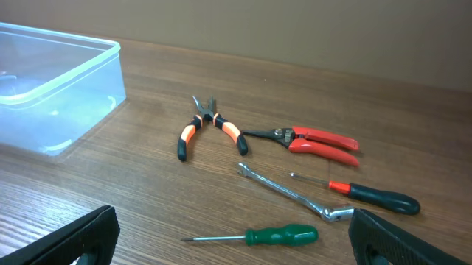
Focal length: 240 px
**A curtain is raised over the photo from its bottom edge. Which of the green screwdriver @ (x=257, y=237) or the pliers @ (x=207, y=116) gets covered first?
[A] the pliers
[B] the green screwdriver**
[B] the green screwdriver

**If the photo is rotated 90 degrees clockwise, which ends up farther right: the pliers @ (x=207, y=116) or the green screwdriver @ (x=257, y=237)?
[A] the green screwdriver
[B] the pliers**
[B] the pliers

